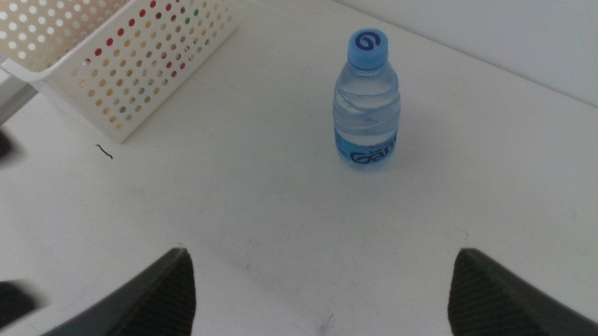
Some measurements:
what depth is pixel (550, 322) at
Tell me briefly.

7.8 cm from the camera.

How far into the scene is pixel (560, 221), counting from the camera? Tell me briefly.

Looks like 41.4 cm.

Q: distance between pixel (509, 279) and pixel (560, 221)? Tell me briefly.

Approximately 38.4 cm.

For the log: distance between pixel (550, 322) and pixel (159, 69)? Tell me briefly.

~48.2 cm

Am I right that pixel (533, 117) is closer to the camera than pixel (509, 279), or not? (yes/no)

No

